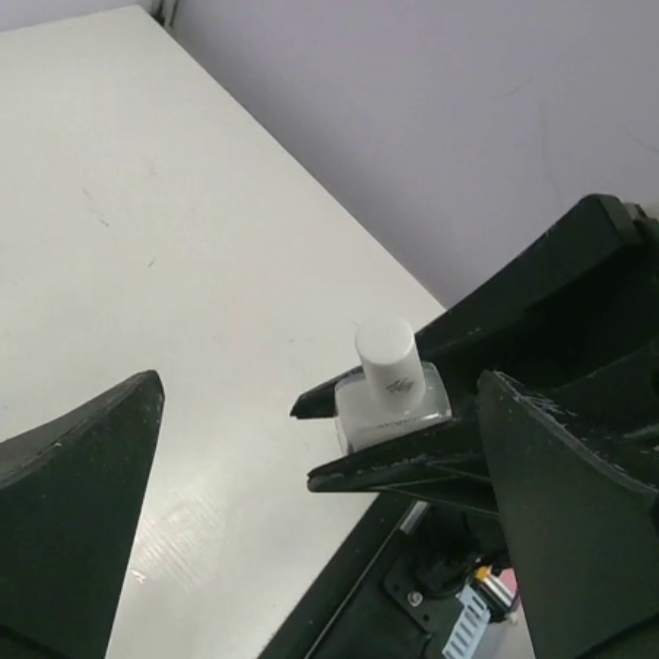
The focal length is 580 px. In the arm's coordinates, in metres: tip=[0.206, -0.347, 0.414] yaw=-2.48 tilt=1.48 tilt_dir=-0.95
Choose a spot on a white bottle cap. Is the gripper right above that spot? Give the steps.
White bottle cap: at (386, 345)
Where the gripper would land: (119, 592)
Error right in the image: about 0.020 m
Error up in the image: about 0.016 m
Image right, in the arm's axes = (cos(yaw), sin(yaw)) = (cos(-2.48), sin(-2.48)) = (-0.789, -0.614)
Image up, in the arm's axes = (-sin(yaw), cos(yaw)) = (0.614, -0.789)
Move = error right * image right + error up * image up = 0.020 * (-0.789, -0.614) + 0.016 * (0.614, -0.789) = (-0.006, -0.025) m
New position = tip + move = (0.206, -0.347) + (-0.006, -0.025) = (0.200, -0.372) m
Distance to move = sqrt((-0.006)^2 + (-0.025)^2) = 0.026 m
Lined up (within 0.02 m)? 0.026 >= 0.02, so no
